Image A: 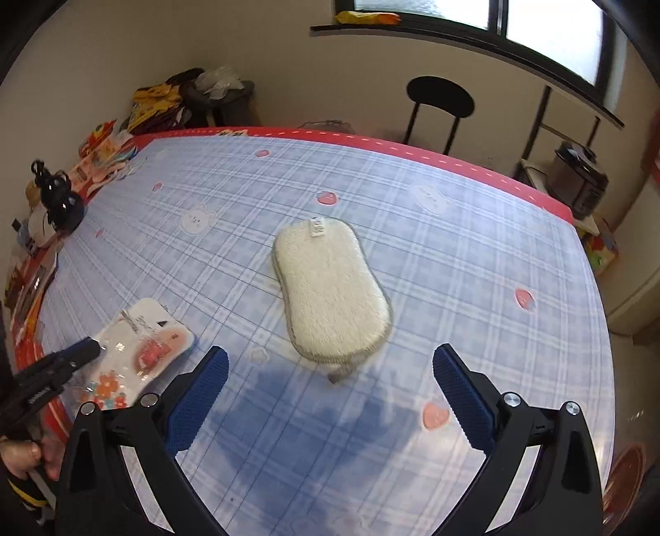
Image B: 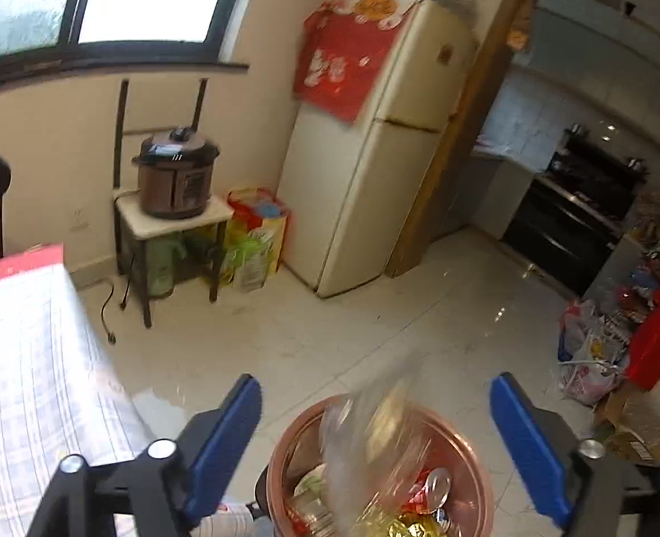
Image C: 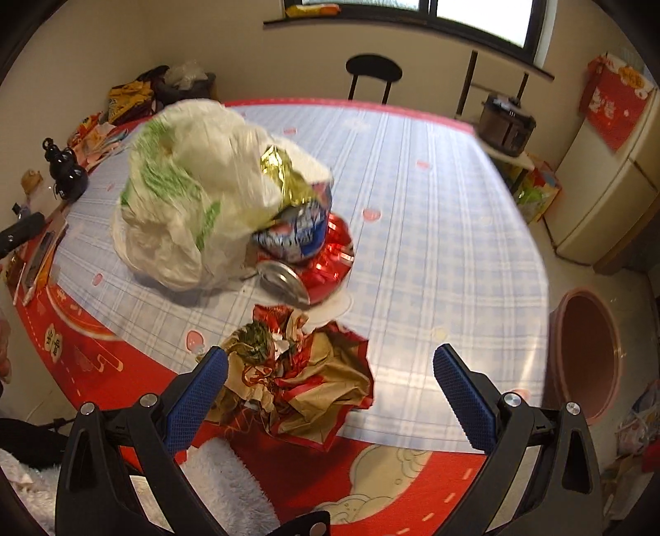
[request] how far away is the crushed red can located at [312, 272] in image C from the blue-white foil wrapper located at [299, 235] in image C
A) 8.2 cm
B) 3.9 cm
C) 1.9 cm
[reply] B
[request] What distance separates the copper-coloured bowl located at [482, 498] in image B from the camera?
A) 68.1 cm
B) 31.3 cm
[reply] B
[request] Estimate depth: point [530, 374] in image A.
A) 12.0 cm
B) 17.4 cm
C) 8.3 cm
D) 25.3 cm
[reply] B
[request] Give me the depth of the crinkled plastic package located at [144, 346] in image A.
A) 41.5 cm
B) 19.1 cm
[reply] B
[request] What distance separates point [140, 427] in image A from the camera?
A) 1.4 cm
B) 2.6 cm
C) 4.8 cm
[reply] C
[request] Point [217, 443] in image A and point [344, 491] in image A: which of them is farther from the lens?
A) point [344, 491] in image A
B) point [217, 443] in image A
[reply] B
